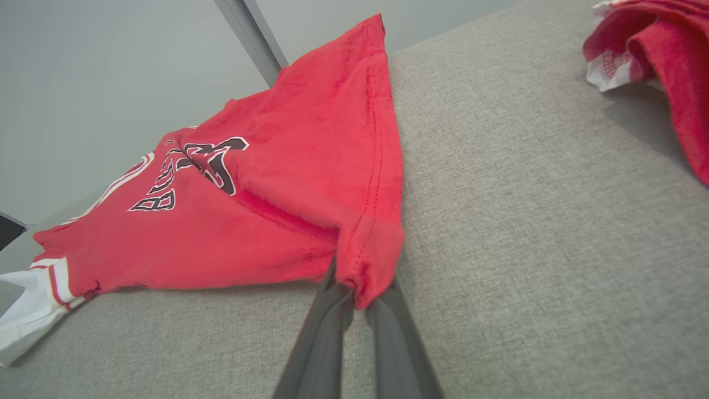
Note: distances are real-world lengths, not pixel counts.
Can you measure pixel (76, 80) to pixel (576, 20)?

Approximately 83.3 cm

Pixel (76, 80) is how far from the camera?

Approximately 53.6 cm

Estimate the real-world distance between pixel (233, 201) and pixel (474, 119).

Approximately 16.5 cm

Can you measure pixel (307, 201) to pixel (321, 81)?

Approximately 16.1 cm

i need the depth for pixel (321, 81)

Approximately 25.0 cm

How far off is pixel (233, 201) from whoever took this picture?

Approximately 18.1 cm

